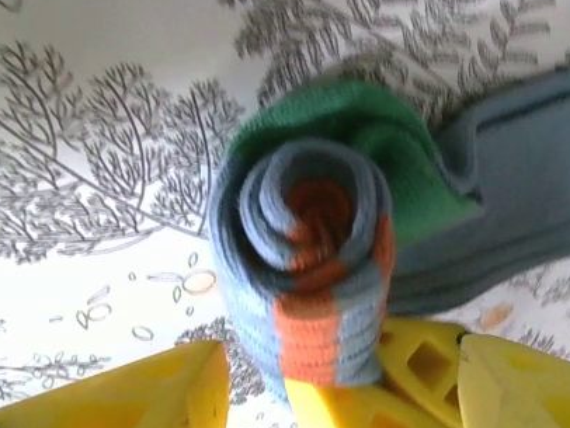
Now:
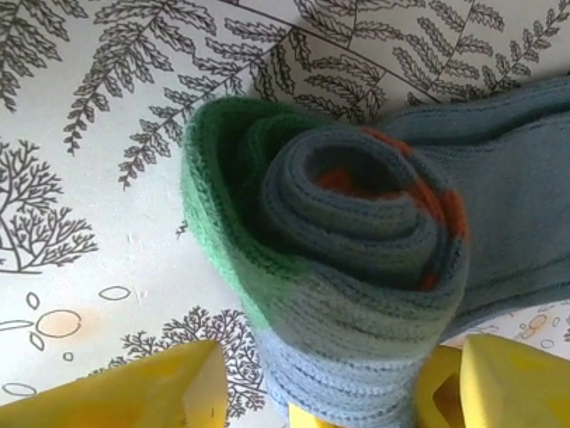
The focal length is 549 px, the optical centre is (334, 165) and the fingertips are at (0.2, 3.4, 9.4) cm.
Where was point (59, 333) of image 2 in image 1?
[195, 289]
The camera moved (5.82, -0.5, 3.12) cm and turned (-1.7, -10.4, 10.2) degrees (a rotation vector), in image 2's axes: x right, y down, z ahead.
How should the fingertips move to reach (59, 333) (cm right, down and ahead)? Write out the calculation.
Match in image 1: (195, 289)
Lens distortion: small
Without the rotation = (195, 289) rotated by (1.7, 10.4, -10.2) degrees = (319, 282)
Shift in x = 319 - 59 = 260 px
Pixels from centre = 319 - 334 = -15 px
Depth = (focal length * move right - pixels from centre * move ahead) / shift = (549 * 5.82 - (-15) * 3.12) / 260 = (3195.18 - (-46.8)) / 260 = 3241.98 / 260 = 12.5 cm
Right of the camera = (x - centre x) * depth / focal length = (59 - 334) * 12.5 / 549 = -6.3 cm
Down from the camera = (y - centre y) * depth / focal length = (333 - 165) * 12.5 / 549 = 3.8 cm
Offset = (right, down, depth) - fingertips = (-6.3, 3.8, 12.5) - (0.2, 3.4, 9.4) = (-6.5, 0.4, 3.1) cm
Between the fingers? no
